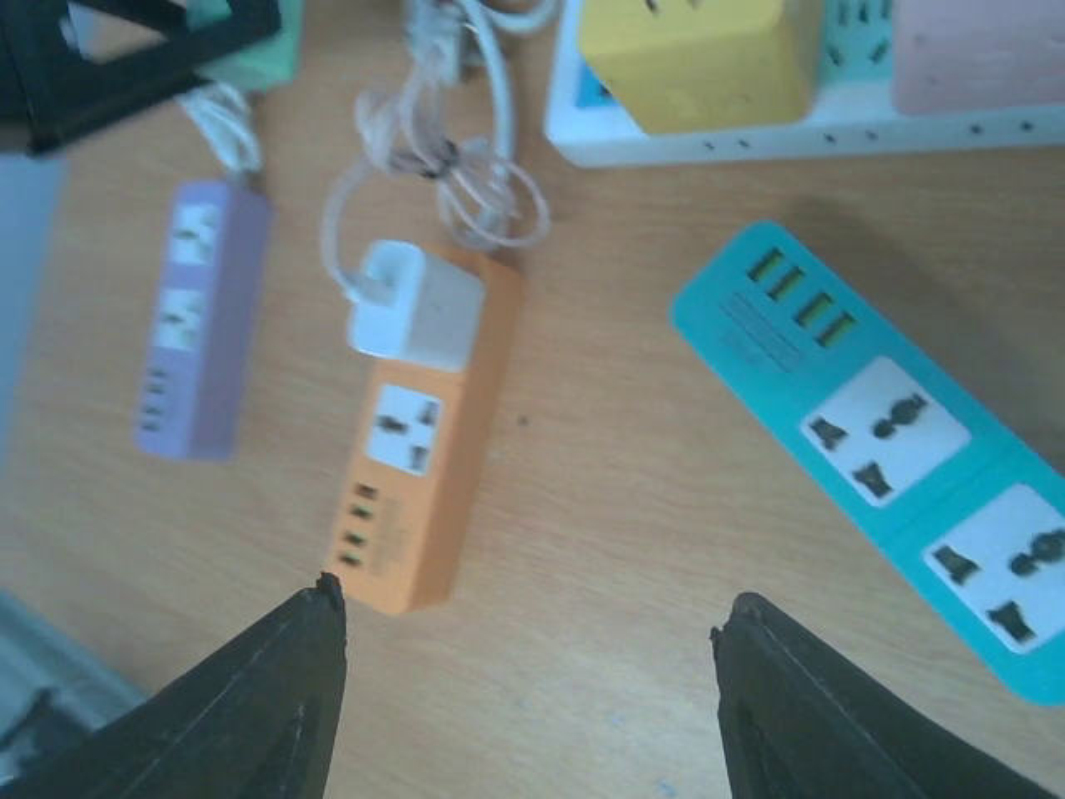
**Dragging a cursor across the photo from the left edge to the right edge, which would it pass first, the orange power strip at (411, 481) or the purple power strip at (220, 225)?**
the purple power strip

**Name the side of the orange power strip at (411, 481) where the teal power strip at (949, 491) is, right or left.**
right

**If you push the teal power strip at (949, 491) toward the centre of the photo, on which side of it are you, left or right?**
right

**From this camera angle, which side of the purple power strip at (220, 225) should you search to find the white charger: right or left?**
right

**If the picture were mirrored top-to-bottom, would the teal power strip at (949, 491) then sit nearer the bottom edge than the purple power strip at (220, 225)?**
no

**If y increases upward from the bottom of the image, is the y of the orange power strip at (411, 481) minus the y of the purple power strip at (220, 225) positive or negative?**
negative

